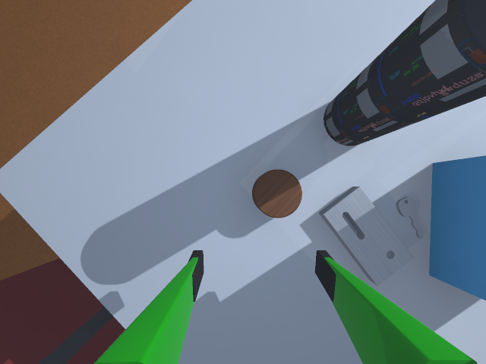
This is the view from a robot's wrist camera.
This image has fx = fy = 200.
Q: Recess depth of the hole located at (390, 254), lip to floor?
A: Around 0.4 centimetres
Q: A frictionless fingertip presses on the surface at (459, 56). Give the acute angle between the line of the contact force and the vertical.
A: Around 90 degrees
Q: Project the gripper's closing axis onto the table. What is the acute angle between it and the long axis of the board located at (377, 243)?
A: Around 53 degrees
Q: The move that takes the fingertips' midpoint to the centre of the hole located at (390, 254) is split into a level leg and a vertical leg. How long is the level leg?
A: Around 12.7 centimetres
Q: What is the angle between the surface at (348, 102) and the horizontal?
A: Around 90 degrees
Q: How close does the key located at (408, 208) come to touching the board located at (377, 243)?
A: Around 2.1 centimetres
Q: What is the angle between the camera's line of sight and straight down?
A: Around 3 degrees
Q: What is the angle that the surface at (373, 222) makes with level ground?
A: Around 0 degrees
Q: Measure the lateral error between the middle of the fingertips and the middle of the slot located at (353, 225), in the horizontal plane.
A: Around 9.5 centimetres
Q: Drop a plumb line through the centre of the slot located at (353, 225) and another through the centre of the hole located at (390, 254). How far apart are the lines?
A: Around 4.4 centimetres
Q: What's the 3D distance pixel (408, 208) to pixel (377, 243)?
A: Around 5.1 centimetres
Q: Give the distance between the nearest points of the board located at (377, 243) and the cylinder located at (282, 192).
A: Around 2.7 centimetres
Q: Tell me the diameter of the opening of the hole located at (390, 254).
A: Around 0.8 centimetres
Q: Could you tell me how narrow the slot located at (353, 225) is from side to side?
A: Around 0.7 centimetres
